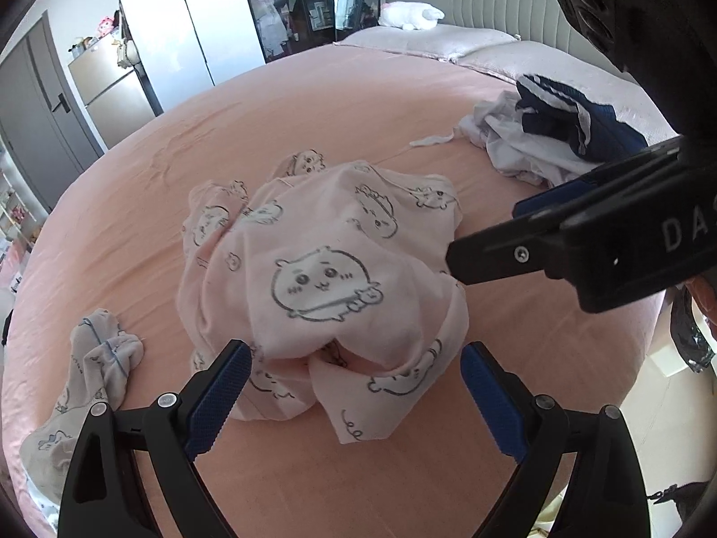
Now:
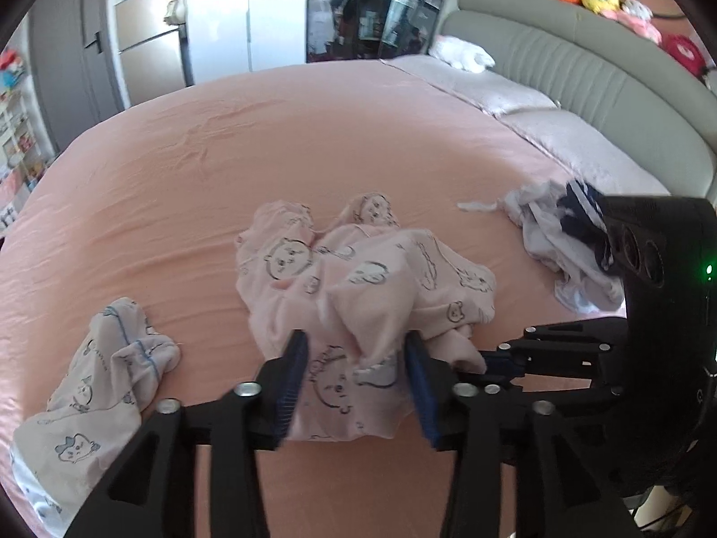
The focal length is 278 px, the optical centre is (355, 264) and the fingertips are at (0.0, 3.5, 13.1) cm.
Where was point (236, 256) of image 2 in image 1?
[183, 244]
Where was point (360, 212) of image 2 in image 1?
[293, 172]
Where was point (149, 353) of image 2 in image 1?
[115, 350]
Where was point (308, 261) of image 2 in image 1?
[225, 222]
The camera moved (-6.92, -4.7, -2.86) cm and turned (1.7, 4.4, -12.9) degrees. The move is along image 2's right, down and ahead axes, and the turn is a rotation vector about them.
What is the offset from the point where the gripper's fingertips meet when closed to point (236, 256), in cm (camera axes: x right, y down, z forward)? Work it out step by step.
Match in image 1: (183, 244)
Lens distortion: too large to triangulate
Estimated depth ~ 27.1 cm
Right of the camera ~ -12.4 cm
Down from the camera ~ -0.8 cm
From the fingertips = (right, down, depth) - fingertips = (-12.4, -0.8, 27.1) - (0.0, 3.5, 13.1) = (-12.4, -4.3, 14.0) cm
Between the fingers? no
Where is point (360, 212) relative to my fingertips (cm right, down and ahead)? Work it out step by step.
Match in image 1: (293, 172)
Lens distortion: small
Without the rotation = (293, 172) rotated by (-1.7, -4.4, 12.9) degrees = (293, 166)
Disparity in x = 293 - 360 = -67 px
Pixels from centre = 293 - 355 = -62 px
Depth = (focal length * move right - pixels from centre * move ahead) / disparity = (278 * (-6.92) - (-62) * (-2.86)) / (-67) = (-1923.76 - 177.32) / (-67) = -2101.08 / (-67) = 31.4 cm
Right of the camera = (x - centre x) * depth / focal length = (360 - 355) * 31.4 / 278 = 0.6 cm
Down from the camera = (y - centre y) * depth / focal length = (212 - 264) * 31.4 / 278 = -5.9 cm
From the fingertips = (right, down, depth) - fingertips = (0.6, -5.9, 31.4) - (0.0, 3.5, 13.1) = (0.6, -9.4, 18.3) cm
Between the fingers? no
